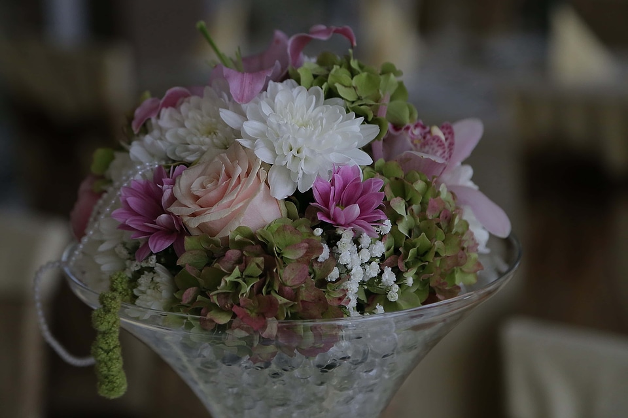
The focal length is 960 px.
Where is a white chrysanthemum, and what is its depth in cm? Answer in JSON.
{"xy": [300, 134], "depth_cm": 49.7}
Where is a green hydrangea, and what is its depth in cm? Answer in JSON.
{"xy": [424, 238], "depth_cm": 50.8}
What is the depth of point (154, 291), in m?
0.510
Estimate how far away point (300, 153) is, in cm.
49.5
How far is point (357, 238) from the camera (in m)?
0.506
